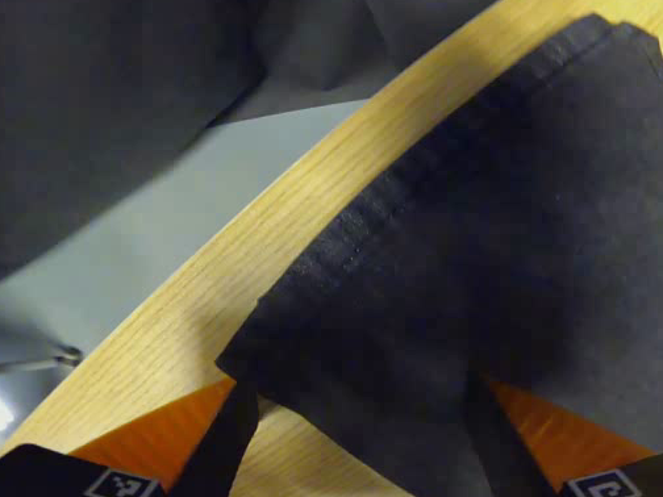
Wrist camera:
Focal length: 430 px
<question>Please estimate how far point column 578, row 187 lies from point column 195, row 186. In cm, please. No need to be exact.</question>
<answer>The distance is about 85 centimeters.</answer>
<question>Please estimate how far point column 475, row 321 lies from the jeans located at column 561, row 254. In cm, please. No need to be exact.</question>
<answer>The distance is about 4 centimeters.</answer>
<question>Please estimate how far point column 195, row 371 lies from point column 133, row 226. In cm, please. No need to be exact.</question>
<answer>The distance is about 86 centimeters.</answer>
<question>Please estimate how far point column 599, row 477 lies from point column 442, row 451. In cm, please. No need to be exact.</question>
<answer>The distance is about 9 centimeters.</answer>
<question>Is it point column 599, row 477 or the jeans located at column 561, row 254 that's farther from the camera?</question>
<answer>The jeans located at column 561, row 254 is farther.</answer>
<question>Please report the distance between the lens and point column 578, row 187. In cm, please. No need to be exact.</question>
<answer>14 centimeters.</answer>
